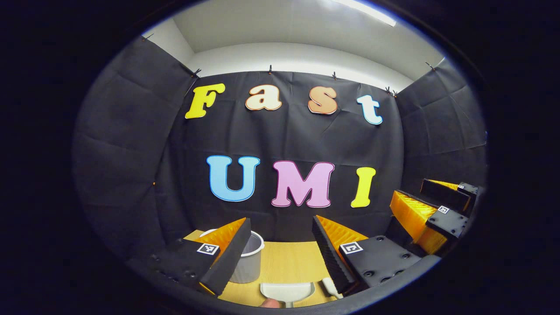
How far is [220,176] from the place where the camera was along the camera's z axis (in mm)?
520

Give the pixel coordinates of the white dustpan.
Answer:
[286, 292]

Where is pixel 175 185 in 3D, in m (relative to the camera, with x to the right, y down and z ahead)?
(-0.510, 0.136, 0.516)

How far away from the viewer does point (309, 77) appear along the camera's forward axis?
0.537 meters

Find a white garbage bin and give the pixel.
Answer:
(250, 262)

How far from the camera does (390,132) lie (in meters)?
0.527

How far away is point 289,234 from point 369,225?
1.256 feet

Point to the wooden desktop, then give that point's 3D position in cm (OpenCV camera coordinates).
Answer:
(284, 262), at (0.5, 42.5, 38.8)

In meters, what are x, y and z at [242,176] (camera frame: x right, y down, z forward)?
(-0.154, 0.071, 0.521)

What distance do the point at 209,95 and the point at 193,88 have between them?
0.145m

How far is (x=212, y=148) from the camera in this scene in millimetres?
522

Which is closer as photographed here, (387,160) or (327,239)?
(327,239)

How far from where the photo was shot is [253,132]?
52.7 cm

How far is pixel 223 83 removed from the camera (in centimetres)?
53.4

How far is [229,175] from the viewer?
52.0 centimetres

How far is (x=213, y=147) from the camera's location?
1.714ft

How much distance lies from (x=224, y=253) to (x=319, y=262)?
1.668 feet

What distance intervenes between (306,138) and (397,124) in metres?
0.513
